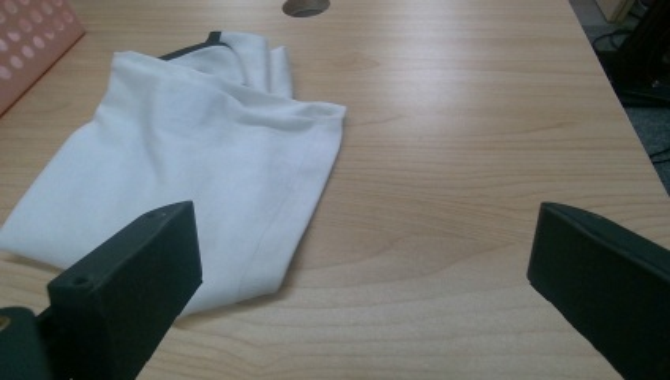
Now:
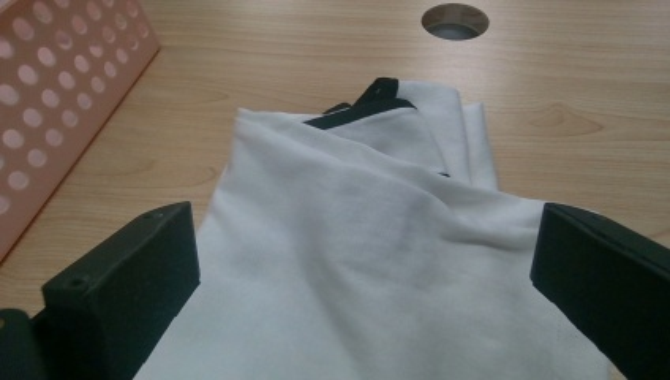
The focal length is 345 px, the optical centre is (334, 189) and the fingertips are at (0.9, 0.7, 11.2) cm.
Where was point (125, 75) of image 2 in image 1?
[52, 47]
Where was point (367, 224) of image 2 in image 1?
[181, 109]
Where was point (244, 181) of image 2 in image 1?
[114, 96]
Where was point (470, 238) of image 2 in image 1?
[254, 121]
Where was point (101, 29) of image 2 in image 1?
[30, 12]
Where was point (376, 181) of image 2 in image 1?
[190, 85]
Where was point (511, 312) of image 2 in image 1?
[271, 159]
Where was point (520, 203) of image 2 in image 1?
[291, 102]
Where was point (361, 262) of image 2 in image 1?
[172, 127]
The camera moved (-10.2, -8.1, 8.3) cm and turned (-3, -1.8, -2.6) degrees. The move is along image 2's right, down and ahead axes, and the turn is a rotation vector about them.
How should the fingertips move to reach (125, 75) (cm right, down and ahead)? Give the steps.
Same point in image 1: (52, 47)
Lens distortion: small
Corrected for the turn = (52, 47) rotated by (3, 1.8, 2.6) degrees = (70, 17)
Shift in y = 17 - 75 = -58 px
Pixels from centre = 17 - 189 = -172 px
Depth = (focal length * move down - pixels from centre * move ahead) / shift = (345 * (-8.1) - (-172) * 8.3) / (-58) = (-2794.5 - (-1427.6)) / (-58) = -1366.9 / (-58) = 23.6 cm
Right of the camera = (x - centre x) * depth / focal length = (125 - 334) * 23.6 / 345 = -14.3 cm
Down from the camera = (y - centre y) * depth / focal length = (75 - 189) * 23.6 / 345 = -7.8 cm
From the fingertips = (right, down, depth) - fingertips = (-14.3, -7.8, 23.6) - (0.9, 0.7, 11.2) = (-15.2, -8.5, 12.4) cm
If I closed now, would that point be between the fingertips? no
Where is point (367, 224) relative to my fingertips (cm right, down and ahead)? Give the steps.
Same point in image 1: (181, 109)
Lens distortion: small
Corrected for the turn = (181, 109) rotated by (3, 1.8, 2.6) degrees = (196, 84)
Shift in x = 196 - 367 = -171 px
Pixels from centre = 196 - 334 = -138 px
Depth = (focal length * move right - pixels from centre * move ahead) / shift = (345 * (-10.2) - (-138) * 8.3) / (-171) = (-3519 - (-1145.4)) / (-171) = -2373.6 / (-171) = 13.9 cm
Right of the camera = (x - centre x) * depth / focal length = (367 - 334) * 13.9 / 345 = 1.3 cm
Down from the camera = (y - centre y) * depth / focal length = (224 - 189) * 13.9 / 345 = 1.4 cm
From the fingertips = (right, down, depth) - fingertips = (1.3, 1.4, 13.9) - (0.9, 0.7, 11.2) = (0.4, 0.7, 2.7) cm
If I closed now, would that point be between the fingertips? no
